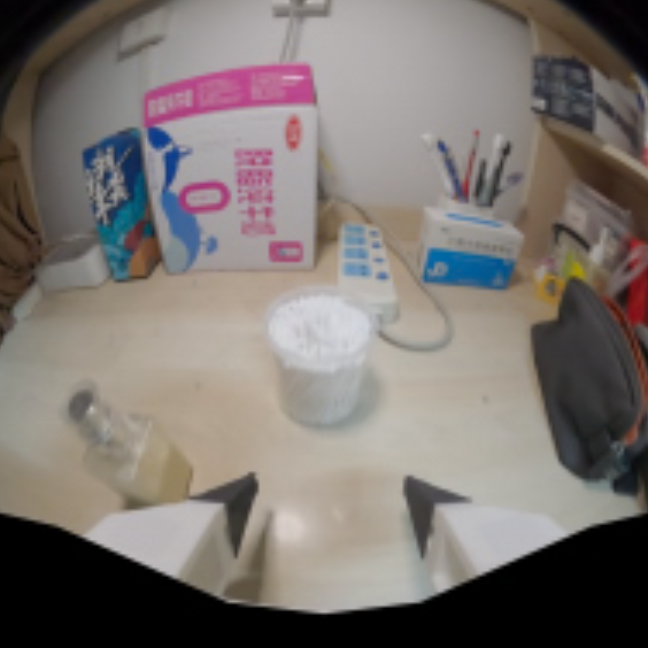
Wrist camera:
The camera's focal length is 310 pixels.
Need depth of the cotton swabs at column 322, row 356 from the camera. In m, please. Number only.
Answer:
0.189
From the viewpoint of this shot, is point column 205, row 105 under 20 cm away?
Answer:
nope
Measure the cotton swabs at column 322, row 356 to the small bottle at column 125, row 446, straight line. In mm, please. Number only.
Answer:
131
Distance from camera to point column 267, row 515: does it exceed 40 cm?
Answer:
nope
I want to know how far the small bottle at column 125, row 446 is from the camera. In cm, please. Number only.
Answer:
12.6
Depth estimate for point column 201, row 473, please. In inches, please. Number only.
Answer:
7.6
